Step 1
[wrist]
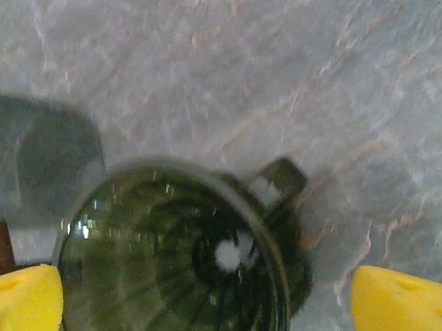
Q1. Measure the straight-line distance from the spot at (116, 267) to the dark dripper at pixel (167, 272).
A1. Roughly 3.1 centimeters in a straight line.

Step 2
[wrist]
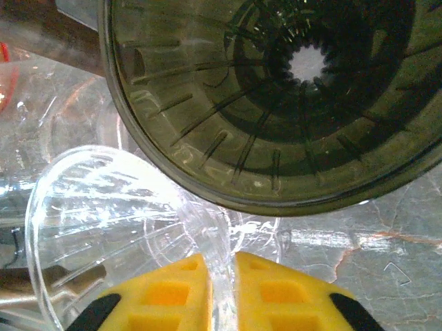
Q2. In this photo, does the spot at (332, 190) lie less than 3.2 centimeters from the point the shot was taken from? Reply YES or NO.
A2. NO

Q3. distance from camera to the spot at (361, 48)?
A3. Somewhere near 12.1 centimeters.

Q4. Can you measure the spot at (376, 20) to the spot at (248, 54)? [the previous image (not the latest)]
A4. Roughly 7.2 centimeters.

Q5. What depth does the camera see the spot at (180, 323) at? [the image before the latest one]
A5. Estimated at 18.8 centimeters.

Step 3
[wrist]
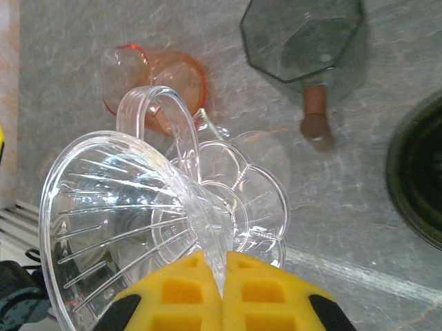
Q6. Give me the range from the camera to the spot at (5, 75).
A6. Roughly 59.5 centimeters.

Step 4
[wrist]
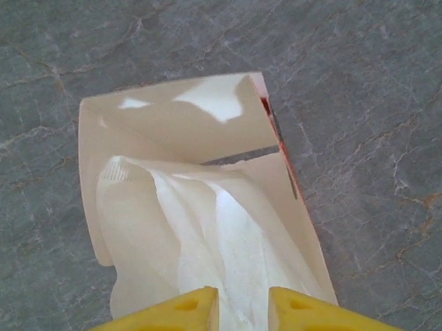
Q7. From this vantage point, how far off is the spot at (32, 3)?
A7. I'd say 26.4 centimeters.

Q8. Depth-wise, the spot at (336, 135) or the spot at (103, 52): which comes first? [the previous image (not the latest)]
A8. Pretty sure it's the spot at (336, 135).

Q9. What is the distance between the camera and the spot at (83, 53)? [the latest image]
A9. That's 25.1 centimeters.

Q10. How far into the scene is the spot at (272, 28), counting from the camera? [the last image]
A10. Around 24.1 centimeters.

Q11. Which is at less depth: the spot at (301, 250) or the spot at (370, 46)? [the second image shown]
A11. The spot at (370, 46), it seems.

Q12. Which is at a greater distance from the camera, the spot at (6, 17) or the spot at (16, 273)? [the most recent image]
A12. Farther: the spot at (6, 17)

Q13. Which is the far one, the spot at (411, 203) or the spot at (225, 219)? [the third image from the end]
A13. The spot at (225, 219) is the farther one.

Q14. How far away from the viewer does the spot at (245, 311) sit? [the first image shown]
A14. Somewhere near 18.5 centimeters.

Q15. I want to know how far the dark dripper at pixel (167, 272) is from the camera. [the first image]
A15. Its depth is about 20.3 centimeters.

